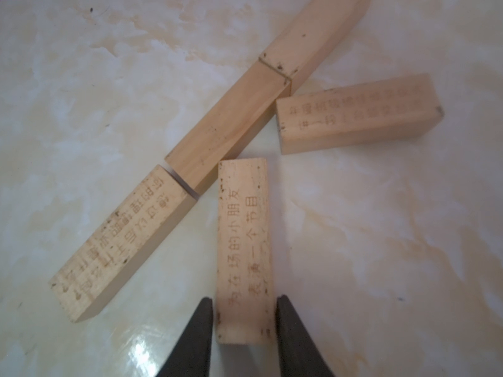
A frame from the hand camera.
- the plain engraved wooden block at (393, 109) left/right from fingers (cm): right by 7.2
- Up/down (gripper camera) from the gripper axis to the plain engraved wooden block at (393, 109): up
- approach-axis distance from the jaw tips to the plain engraved wooden block at (393, 109) (cm): 4.5
